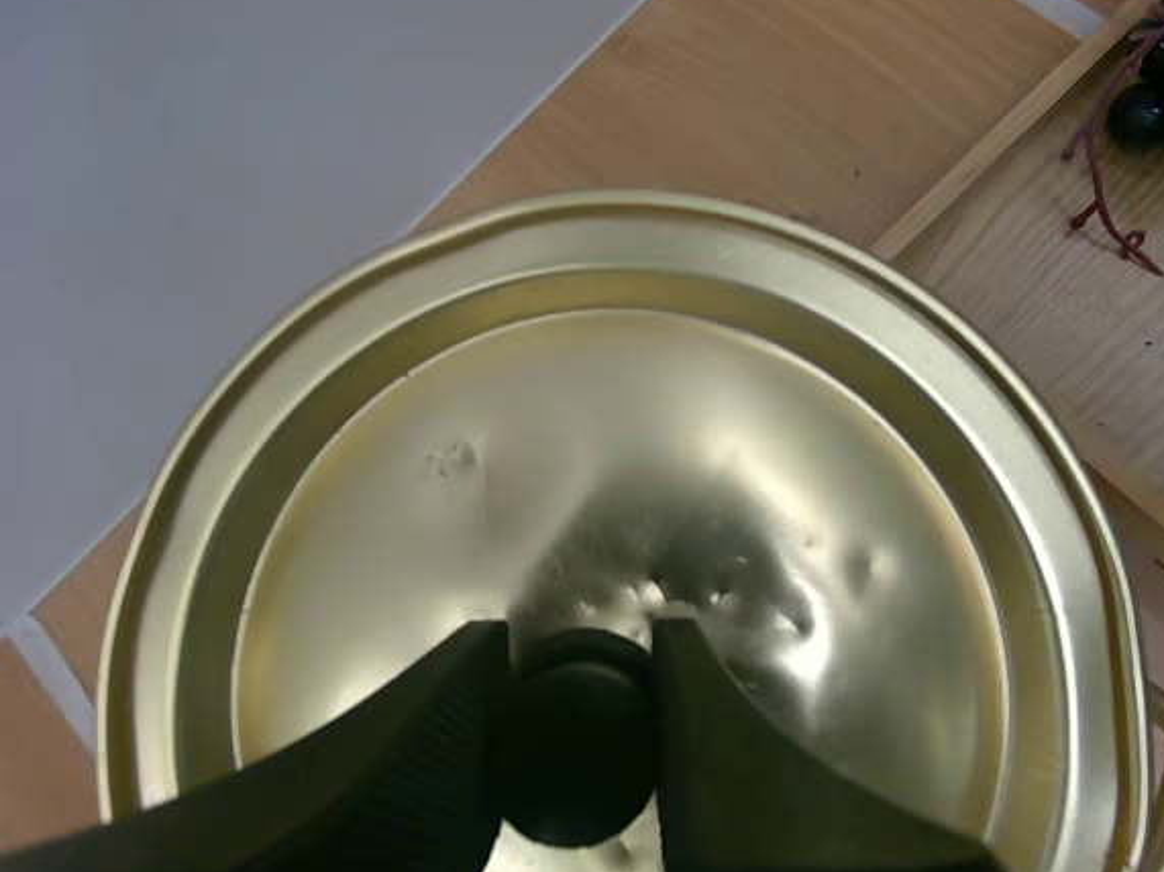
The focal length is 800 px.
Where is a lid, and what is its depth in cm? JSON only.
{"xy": [586, 408], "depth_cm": 13.9}
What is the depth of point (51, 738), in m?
0.305
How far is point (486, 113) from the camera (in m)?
0.321
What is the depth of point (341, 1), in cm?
35.0
